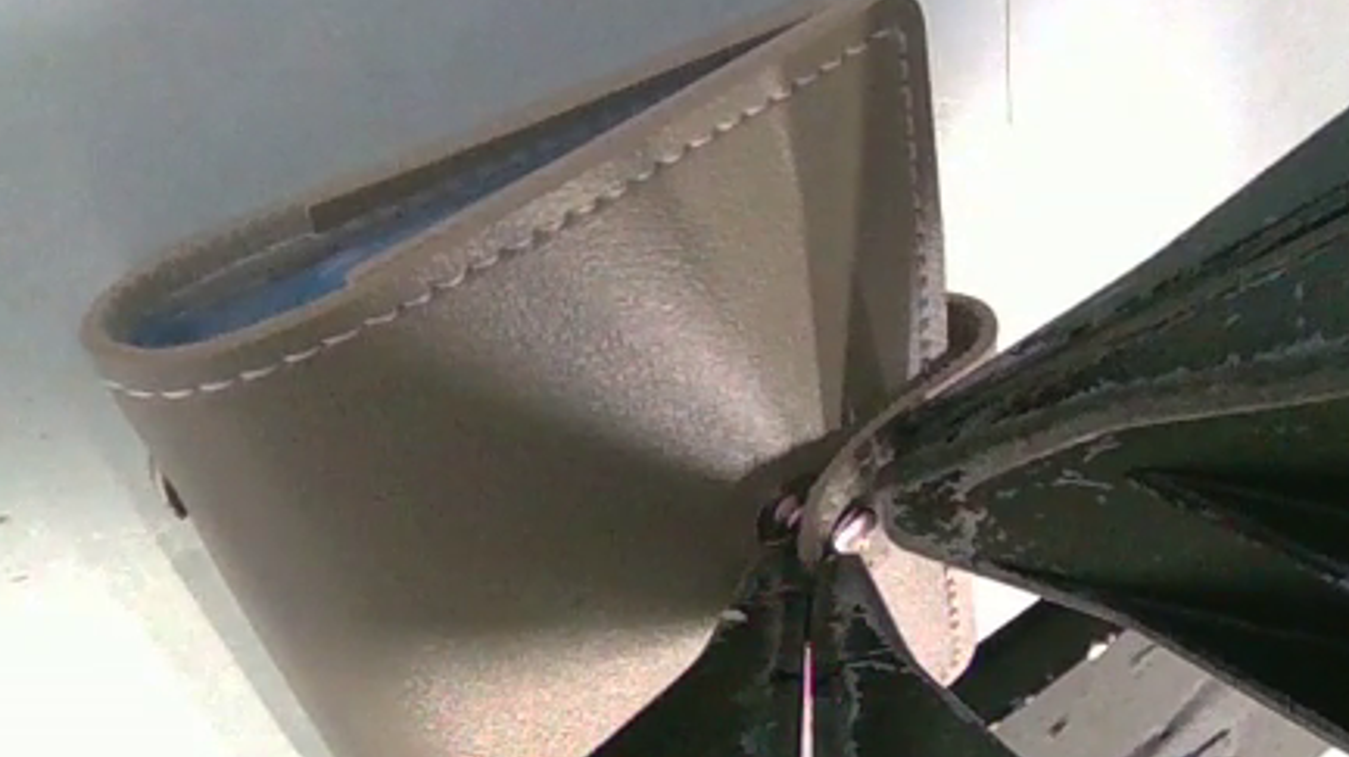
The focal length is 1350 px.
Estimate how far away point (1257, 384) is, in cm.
10.0
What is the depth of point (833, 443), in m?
0.144
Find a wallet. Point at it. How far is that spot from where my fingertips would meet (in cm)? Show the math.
Where the fingertips would meet: at (812, 591), depth ≈ 14.9 cm
Wallet: at (481, 378), depth ≈ 11.0 cm
Ahead = object depth - fingertip depth = 11.0 - 14.9 = -3.9 cm
Right of the fingertips ≈ -2.7 cm
Down from the fingertips ≈ -2.2 cm
Distance = √(ahead² + right² + down²) = √((-3.9)² + (-2.7)² + (-2.2)²) = 5.2 cm
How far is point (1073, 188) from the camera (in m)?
0.171
